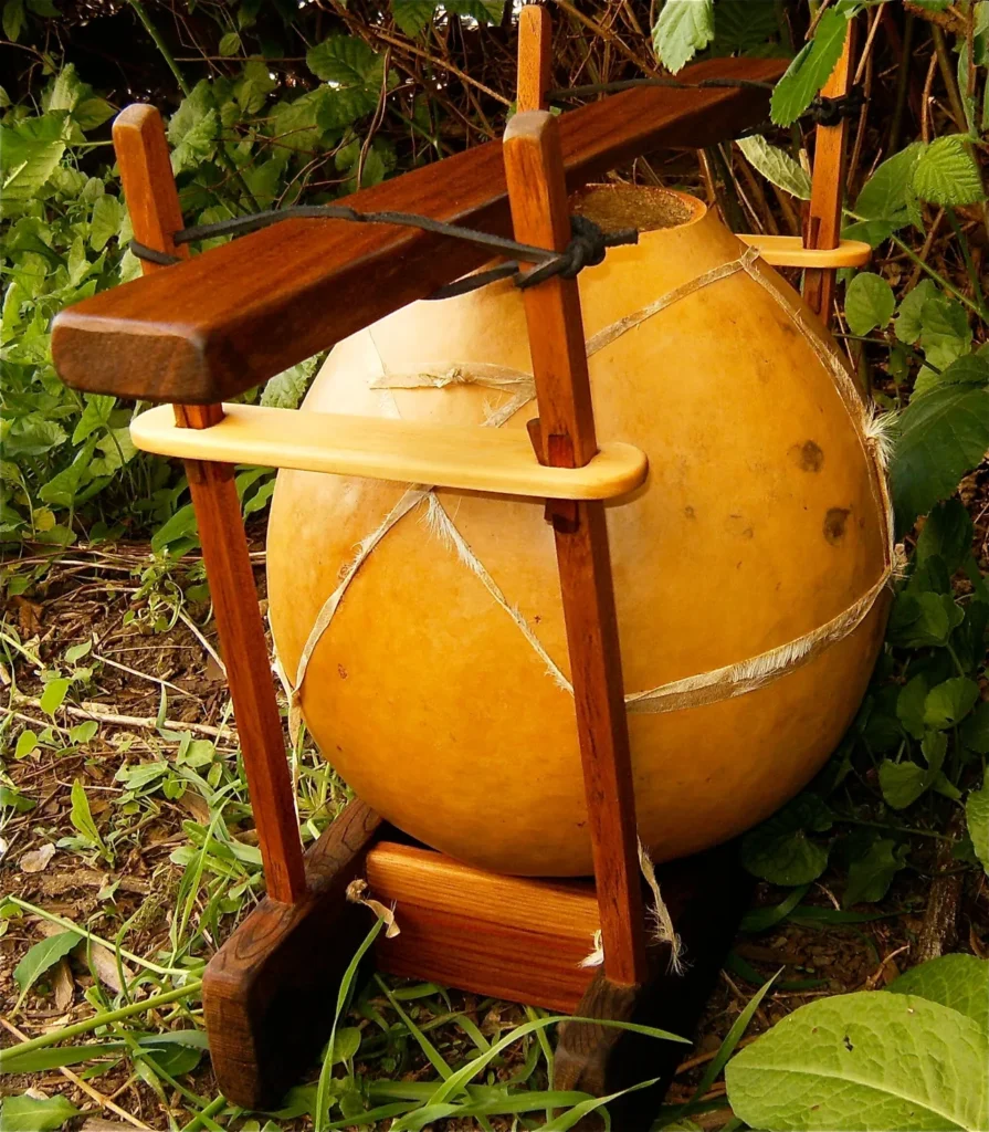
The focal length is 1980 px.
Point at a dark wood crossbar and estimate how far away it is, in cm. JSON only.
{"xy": [358, 263], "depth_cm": 83.0}
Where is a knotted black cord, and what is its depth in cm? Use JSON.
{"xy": [549, 265], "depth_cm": 84.0}
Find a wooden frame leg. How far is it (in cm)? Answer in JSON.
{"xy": [578, 538], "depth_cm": 91.2}
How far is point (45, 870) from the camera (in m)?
1.359
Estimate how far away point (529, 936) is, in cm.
113.2
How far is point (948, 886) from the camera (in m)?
1.209
